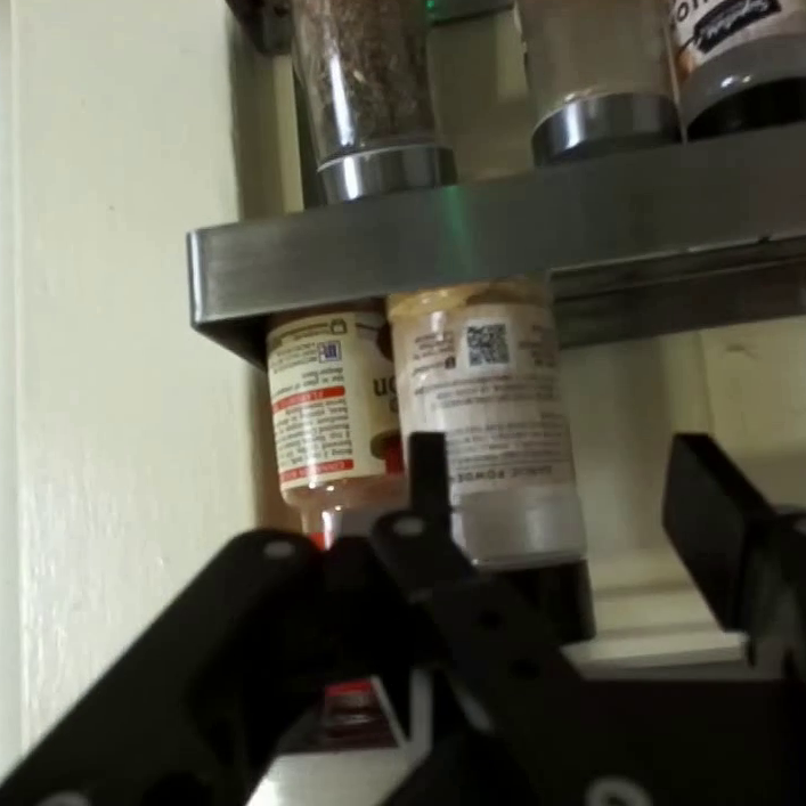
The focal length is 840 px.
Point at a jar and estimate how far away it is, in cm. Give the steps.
Location: (597, 66)
Endpoints: (528, 75), (666, 59)
Apparent span = sqrt((666 - 528)**2 + (75 - 59)**2) = 139 px
True span ~ 4.0 cm
Depth = focal length * true span / apparent span = 840 * 4.0 / 139 = 24.2 cm
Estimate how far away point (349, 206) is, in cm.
20.5
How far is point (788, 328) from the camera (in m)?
0.26
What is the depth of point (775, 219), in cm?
18.6
